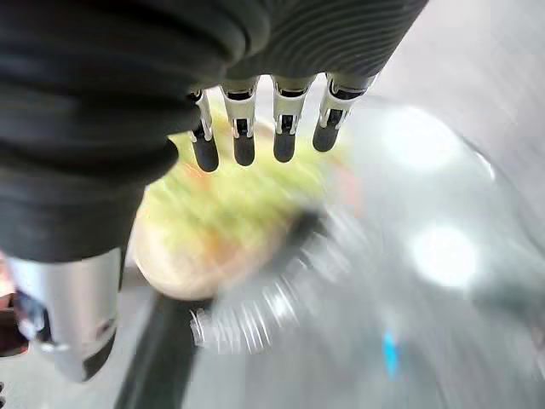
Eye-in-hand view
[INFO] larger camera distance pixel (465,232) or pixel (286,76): pixel (465,232)
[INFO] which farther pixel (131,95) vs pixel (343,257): pixel (343,257)
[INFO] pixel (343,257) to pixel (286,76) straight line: 7.0 inches
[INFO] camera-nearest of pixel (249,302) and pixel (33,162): pixel (33,162)
